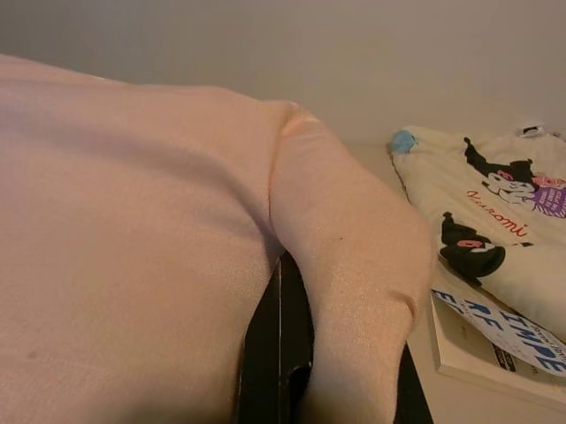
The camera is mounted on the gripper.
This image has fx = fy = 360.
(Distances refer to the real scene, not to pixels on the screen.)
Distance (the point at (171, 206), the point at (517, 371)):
56.7cm
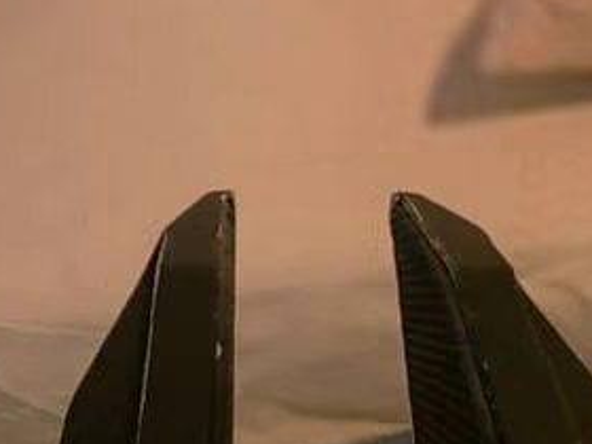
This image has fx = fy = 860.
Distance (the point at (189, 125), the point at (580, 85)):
21.7cm
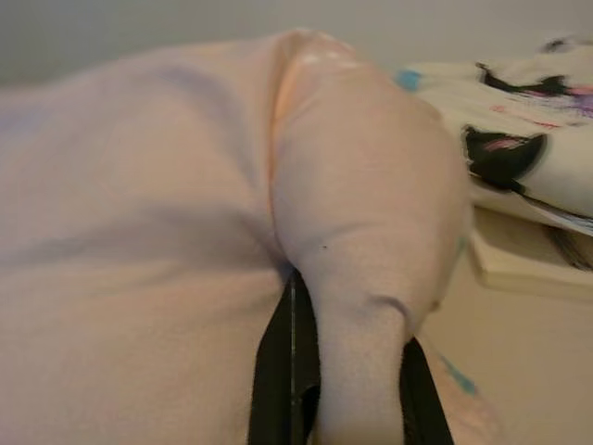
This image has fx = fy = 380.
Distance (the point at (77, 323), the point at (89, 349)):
0.9cm
